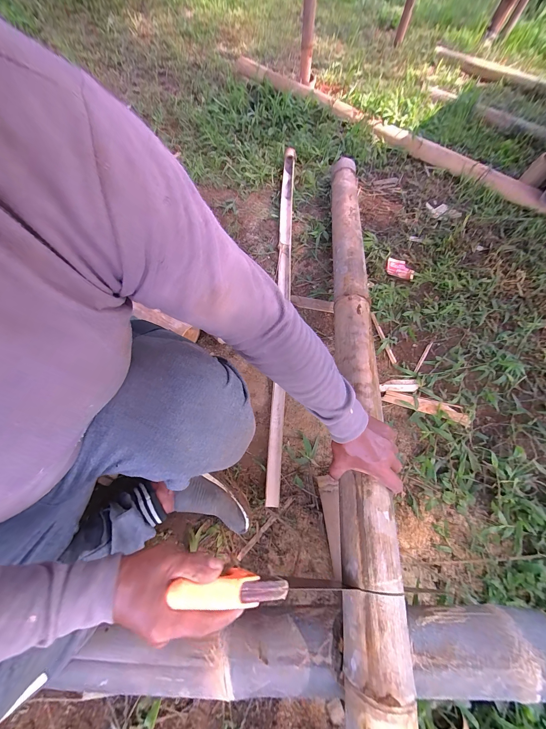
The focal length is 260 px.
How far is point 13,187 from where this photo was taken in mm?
124

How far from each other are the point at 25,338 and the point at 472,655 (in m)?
0.640

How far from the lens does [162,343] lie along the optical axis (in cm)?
31.5

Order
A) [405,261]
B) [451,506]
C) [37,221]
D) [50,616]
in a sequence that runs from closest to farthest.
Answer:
[37,221]
[50,616]
[451,506]
[405,261]

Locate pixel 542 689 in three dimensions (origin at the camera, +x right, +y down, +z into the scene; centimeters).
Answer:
(36.2, 43.6, 34.5)

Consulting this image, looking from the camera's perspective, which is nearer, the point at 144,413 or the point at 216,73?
the point at 144,413

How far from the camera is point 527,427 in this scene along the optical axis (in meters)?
0.638

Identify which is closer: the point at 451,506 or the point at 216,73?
the point at 451,506

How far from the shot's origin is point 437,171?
3.439ft

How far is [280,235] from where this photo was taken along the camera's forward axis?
0.886 metres

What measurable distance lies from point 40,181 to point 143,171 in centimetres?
5.4

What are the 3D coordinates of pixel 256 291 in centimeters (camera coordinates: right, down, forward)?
(-1.7, -7.7, 27.3)

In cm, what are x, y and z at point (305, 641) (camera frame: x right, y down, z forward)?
(4.7, 40.8, 37.8)

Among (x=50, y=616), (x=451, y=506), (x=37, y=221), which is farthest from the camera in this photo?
(x=451, y=506)

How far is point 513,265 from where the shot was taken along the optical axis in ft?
2.816

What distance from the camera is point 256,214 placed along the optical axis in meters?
0.958

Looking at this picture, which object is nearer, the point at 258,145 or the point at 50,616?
the point at 50,616

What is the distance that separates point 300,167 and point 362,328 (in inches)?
36.71

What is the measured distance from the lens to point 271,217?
926 mm

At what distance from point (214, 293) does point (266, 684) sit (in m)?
0.528

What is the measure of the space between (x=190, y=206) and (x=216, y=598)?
1.266 ft

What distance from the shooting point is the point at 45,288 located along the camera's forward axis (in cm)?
15.0

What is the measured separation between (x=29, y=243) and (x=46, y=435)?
0.157 meters
